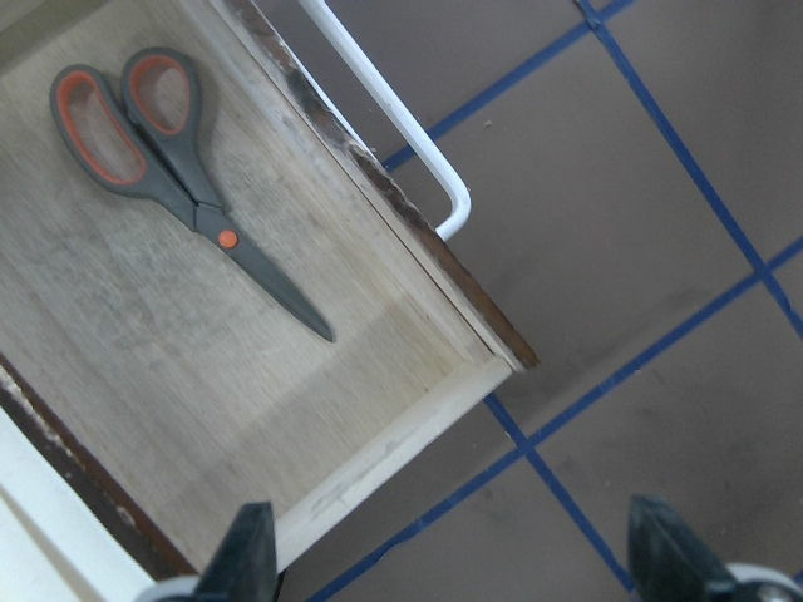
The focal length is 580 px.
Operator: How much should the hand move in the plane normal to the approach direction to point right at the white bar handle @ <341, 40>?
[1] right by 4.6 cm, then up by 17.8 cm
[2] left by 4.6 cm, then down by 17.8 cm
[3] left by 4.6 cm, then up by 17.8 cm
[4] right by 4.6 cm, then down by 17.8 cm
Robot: 3
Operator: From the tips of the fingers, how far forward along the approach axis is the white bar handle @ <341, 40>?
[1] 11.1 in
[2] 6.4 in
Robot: 2
